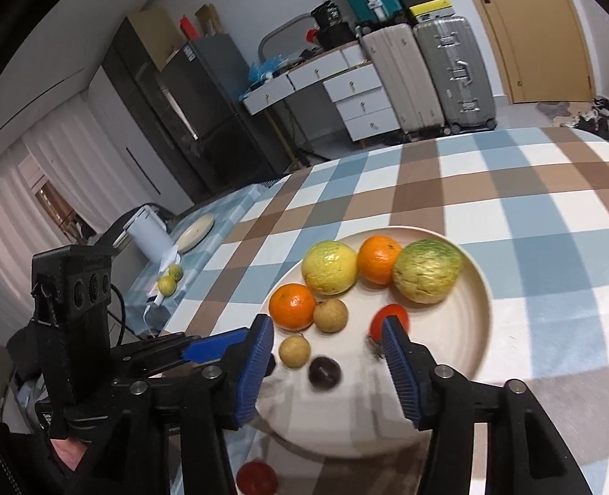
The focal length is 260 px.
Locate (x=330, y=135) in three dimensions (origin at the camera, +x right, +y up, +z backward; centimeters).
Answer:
(23.5, 107.6, -232.9)

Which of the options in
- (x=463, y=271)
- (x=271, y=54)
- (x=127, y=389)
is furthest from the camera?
(x=271, y=54)

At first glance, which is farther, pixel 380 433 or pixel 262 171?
pixel 262 171

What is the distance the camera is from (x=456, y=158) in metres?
0.321

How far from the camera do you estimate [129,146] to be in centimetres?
282.0

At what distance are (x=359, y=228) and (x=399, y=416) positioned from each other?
0.220 metres

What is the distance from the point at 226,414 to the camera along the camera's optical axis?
0.061 meters

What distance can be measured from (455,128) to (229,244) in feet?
5.407

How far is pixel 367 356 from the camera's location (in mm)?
181

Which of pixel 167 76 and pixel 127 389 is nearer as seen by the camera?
pixel 127 389

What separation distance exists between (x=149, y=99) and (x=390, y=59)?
257.5 cm

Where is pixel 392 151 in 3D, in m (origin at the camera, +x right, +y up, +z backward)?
(0.156, 0.175, -0.429)

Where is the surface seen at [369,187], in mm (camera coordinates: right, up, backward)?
(96, 91, -374)

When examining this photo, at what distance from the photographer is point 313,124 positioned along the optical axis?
229.2 cm

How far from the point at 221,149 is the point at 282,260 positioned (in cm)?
234.2

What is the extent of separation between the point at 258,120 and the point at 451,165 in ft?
7.109

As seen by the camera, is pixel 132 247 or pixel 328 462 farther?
pixel 132 247

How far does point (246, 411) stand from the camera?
0.233ft

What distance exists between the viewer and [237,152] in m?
2.261

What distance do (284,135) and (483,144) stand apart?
2211 mm

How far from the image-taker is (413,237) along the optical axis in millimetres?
222

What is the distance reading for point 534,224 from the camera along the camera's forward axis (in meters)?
0.176

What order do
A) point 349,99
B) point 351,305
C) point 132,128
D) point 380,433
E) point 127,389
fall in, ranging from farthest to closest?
point 132,128 > point 349,99 > point 351,305 > point 380,433 > point 127,389
